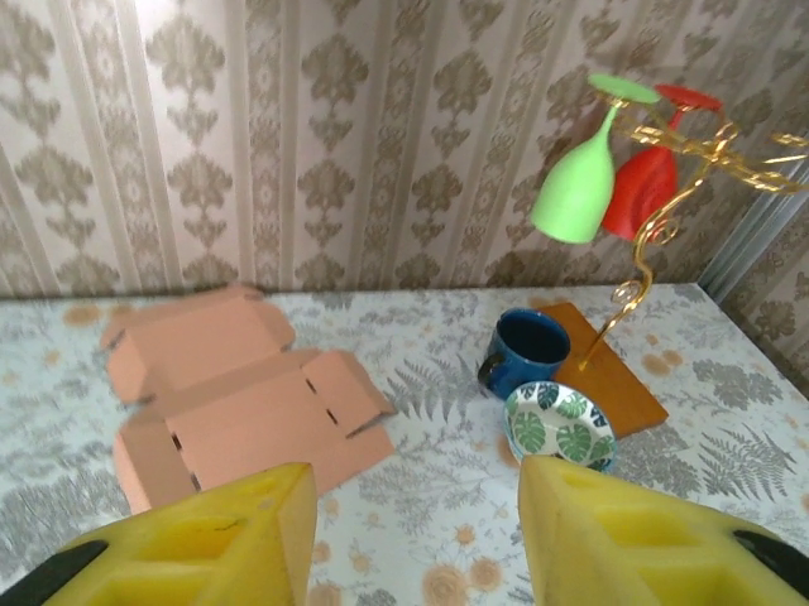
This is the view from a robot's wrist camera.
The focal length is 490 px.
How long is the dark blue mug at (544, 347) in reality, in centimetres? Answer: 11.4 cm
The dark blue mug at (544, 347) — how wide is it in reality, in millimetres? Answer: 80 mm
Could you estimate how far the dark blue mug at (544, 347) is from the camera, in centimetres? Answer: 60.5 cm
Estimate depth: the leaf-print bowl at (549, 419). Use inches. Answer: 22.6 in
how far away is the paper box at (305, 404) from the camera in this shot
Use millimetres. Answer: 526 mm
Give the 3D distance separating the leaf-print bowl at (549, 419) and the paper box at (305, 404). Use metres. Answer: 0.280 m
